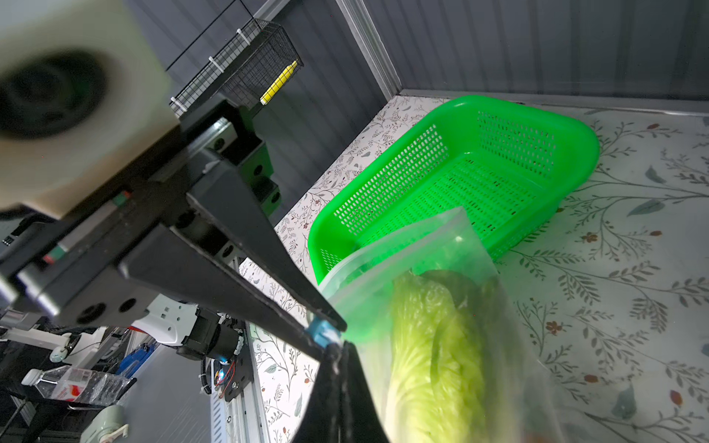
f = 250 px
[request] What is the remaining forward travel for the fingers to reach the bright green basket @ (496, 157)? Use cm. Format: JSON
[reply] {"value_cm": 35.1}
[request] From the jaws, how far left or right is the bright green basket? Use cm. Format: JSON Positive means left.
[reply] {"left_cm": -26.5}
